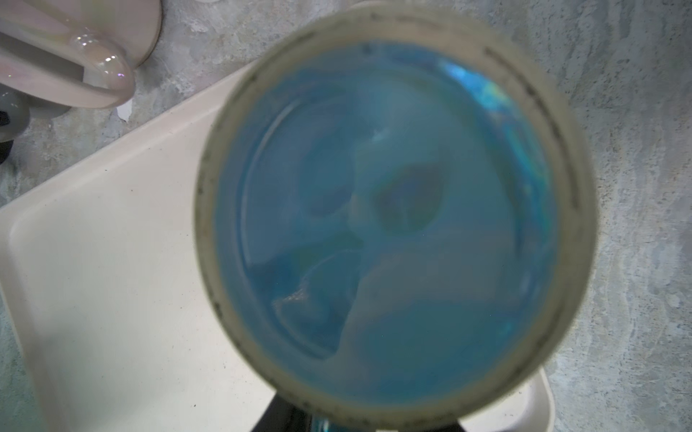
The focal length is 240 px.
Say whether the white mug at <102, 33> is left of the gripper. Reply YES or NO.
YES.
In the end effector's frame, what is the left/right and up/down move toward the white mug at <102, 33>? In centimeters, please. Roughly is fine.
Left 16 cm, up 11 cm.
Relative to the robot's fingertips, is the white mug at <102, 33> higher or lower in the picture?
Higher.
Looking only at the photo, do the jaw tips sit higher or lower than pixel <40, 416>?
Higher.
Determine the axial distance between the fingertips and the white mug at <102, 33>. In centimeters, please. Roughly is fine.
About 13 cm.
